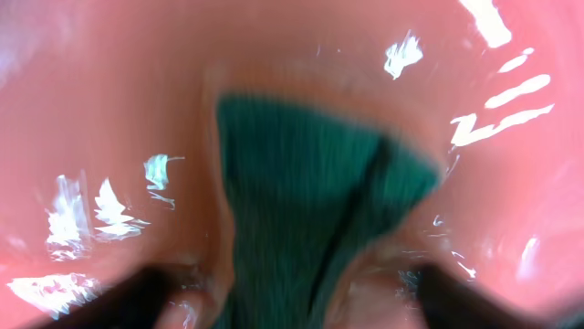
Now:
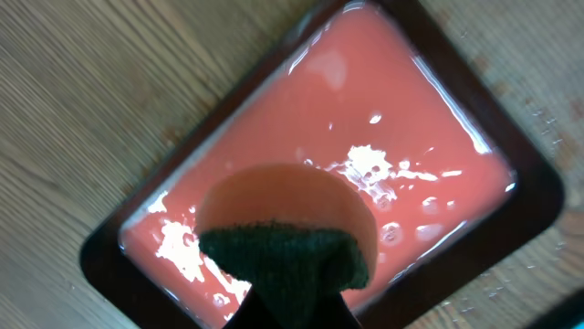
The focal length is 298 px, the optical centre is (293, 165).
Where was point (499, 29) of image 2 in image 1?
out of view
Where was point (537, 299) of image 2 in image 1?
out of view
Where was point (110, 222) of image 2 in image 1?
out of view
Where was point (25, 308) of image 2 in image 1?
out of view
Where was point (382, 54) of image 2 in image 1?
out of view
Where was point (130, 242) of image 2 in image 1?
out of view
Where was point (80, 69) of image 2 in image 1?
out of view
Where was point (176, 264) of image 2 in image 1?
out of view
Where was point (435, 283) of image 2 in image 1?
out of view
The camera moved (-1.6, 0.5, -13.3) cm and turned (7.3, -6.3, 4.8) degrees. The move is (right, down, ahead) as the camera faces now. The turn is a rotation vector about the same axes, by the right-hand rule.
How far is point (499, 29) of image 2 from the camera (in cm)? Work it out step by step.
Match in image 1: out of view, so can't triangulate
Estimated depth ≈ 19.2 cm
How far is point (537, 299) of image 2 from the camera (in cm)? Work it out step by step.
Match in image 1: out of view, so can't triangulate
Estimated depth ≈ 23.0 cm
